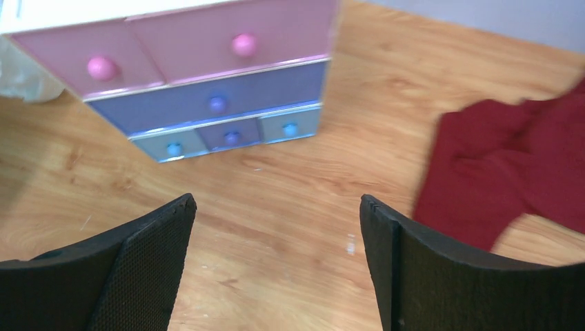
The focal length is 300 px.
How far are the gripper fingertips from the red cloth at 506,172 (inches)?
Looks like 14.7 inches.

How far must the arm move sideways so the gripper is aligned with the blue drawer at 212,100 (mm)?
Just about 74 millimeters left.

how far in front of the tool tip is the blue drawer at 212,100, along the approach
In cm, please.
Estimated 16.3 centimeters.

